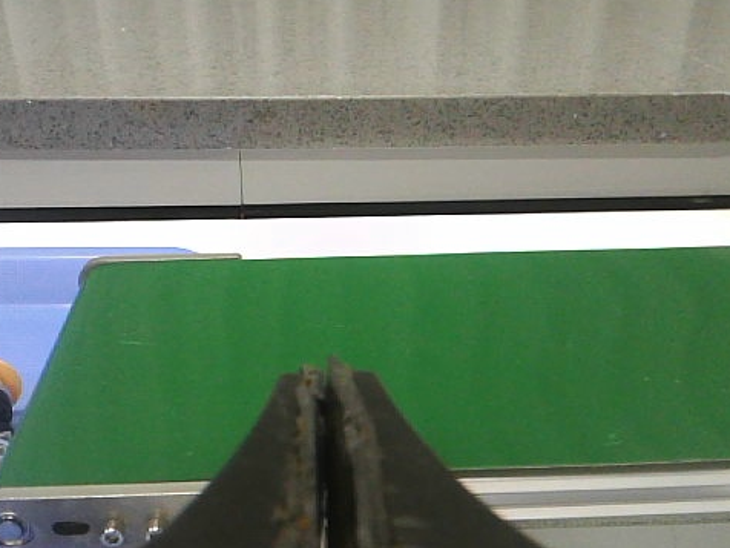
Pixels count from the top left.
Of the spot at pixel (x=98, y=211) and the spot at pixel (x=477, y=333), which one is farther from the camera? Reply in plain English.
Comparing the spot at pixel (x=98, y=211) and the spot at pixel (x=477, y=333), the more distant object is the spot at pixel (x=98, y=211).

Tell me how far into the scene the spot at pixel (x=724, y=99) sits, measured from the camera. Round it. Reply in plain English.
From where the picture was taken, the spot at pixel (x=724, y=99) is about 56 centimetres away.

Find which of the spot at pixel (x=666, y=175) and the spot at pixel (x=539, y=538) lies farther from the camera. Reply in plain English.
Of the spot at pixel (x=666, y=175) and the spot at pixel (x=539, y=538), the one with the larger depth is the spot at pixel (x=666, y=175).

